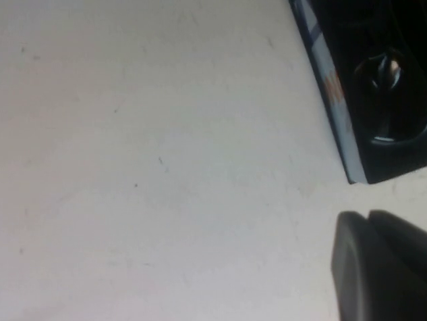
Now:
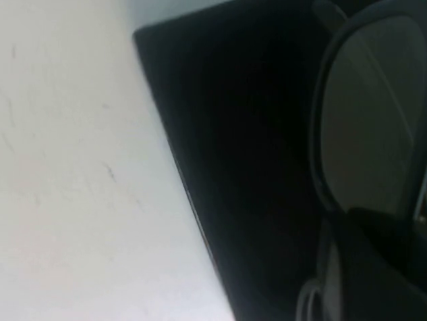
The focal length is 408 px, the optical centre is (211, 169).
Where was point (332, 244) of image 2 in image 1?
on the gripper
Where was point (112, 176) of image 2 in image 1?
[269, 40]
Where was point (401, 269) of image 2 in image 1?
on the gripper
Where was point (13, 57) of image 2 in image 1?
out of view
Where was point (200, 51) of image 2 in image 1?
out of view
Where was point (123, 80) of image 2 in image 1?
out of view
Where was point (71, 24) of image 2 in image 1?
out of view
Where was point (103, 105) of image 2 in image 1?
out of view
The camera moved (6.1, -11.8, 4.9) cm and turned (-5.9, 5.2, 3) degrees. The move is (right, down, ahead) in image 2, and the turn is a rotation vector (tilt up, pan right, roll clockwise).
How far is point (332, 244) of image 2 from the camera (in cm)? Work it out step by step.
In image 1: it moves with the camera, so can't triangulate
Depth ~ 9.8 cm
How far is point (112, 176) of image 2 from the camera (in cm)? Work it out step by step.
In image 1: (269, 40)
Lens distortion: small
Corrected for the turn = (269, 40) rotated by (5.9, -5.2, -3) degrees = (225, -9)
Shift in y = -9 - 176 = -185 px
Pixels from centre = -9 - 169 = -178 px
Depth = (focal length * move down - pixels from centre * move ahead) / shift = (408 * (-11.8) - (-178) * 4.9) / (-185) = (-4814.4 - (-872.2)) / (-185) = -3942.2 / (-185) = 21.3 cm
